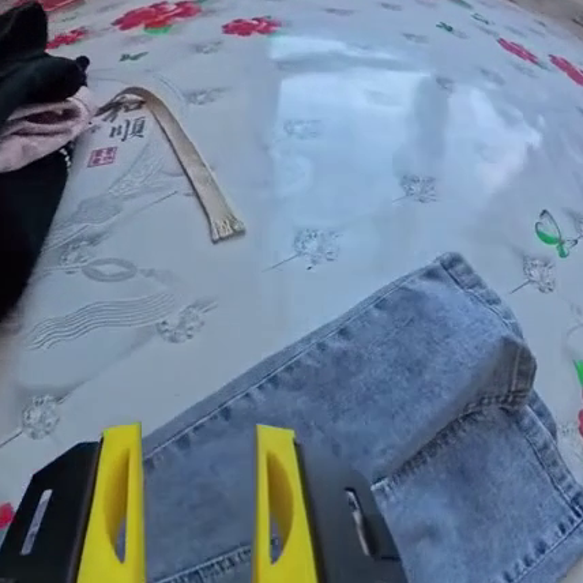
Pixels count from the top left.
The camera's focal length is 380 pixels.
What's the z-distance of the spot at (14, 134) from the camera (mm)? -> 230
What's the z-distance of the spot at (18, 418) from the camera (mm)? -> 209
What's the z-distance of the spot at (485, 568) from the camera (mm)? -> 186
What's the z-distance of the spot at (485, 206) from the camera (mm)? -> 337
